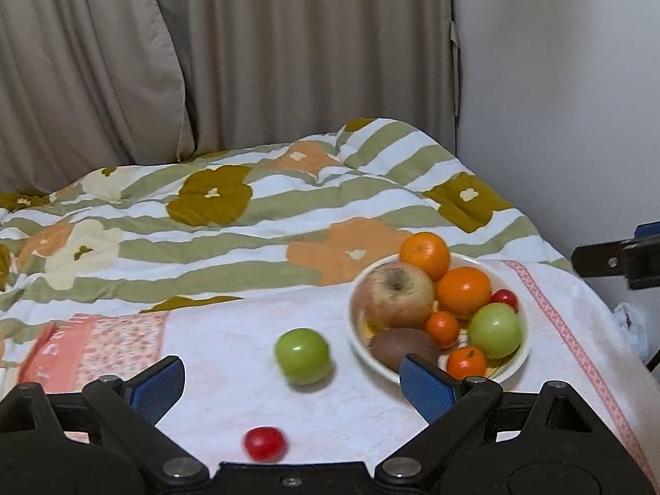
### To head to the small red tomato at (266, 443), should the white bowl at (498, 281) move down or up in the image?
down

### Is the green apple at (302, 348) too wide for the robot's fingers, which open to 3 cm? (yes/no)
yes

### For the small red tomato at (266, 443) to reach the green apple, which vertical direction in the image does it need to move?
up

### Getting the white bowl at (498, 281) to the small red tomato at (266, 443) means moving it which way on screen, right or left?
left

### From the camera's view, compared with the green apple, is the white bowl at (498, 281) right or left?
right

